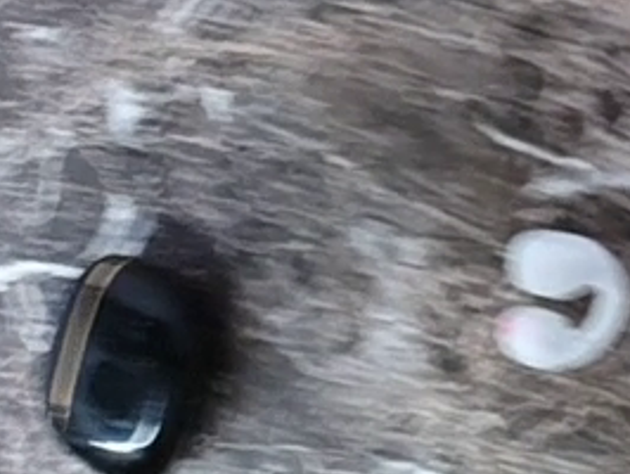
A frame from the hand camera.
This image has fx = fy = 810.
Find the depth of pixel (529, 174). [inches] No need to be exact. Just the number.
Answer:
6
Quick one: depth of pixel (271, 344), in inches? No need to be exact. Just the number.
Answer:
8
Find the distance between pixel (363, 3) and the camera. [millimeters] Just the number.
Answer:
184
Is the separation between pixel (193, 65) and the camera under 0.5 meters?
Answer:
Yep.
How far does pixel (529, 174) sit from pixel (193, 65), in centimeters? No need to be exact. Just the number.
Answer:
9
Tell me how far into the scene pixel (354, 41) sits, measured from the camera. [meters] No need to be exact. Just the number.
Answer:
0.18
